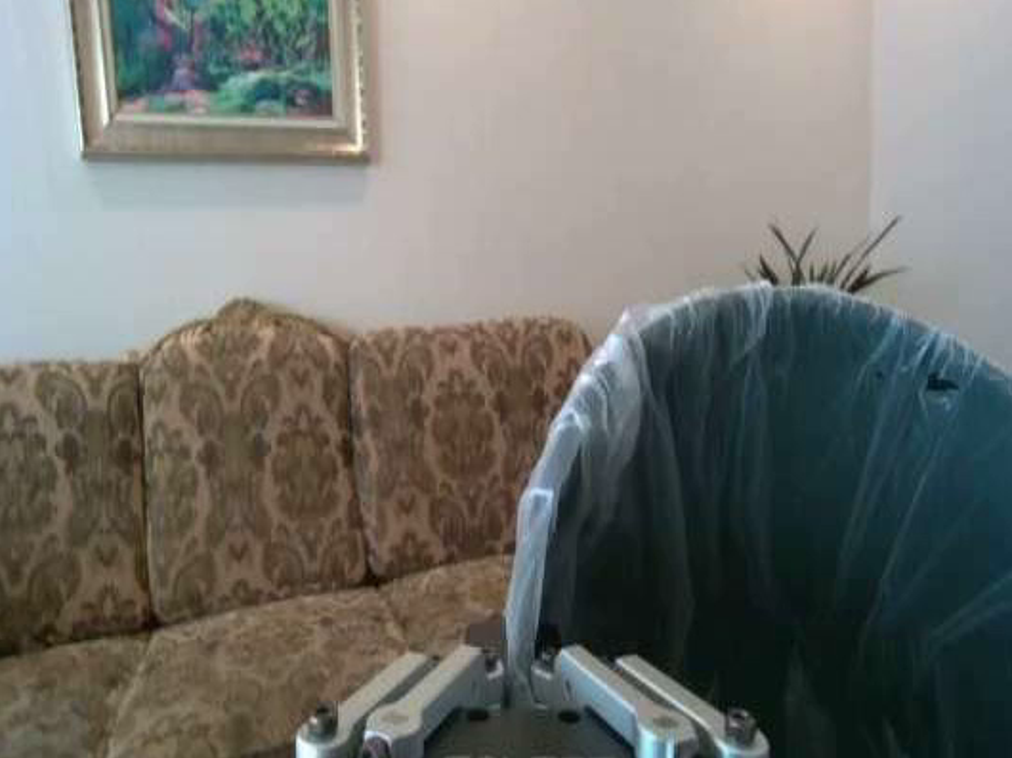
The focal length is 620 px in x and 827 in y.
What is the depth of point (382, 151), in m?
1.96
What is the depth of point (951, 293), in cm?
242.4
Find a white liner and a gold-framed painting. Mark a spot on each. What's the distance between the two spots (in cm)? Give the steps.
White liner: pixel (569, 468), depth ≈ 19.5 cm
Gold-framed painting: pixel (218, 56), depth ≈ 178.1 cm
Offset in the image plane ≈ 111.7 cm
Depth offset = 178.1 - 19.5 = 158.6 cm
Total distance = sqrt(offset in the image plane^2 + depth offset^2) = sqrt(111.7^2 + 158.6^2) = 194.0 cm
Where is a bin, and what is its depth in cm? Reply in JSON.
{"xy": [814, 581], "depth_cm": 23.4}
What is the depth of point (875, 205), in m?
2.66
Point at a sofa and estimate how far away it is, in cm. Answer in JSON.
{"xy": [186, 541], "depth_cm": 152.3}
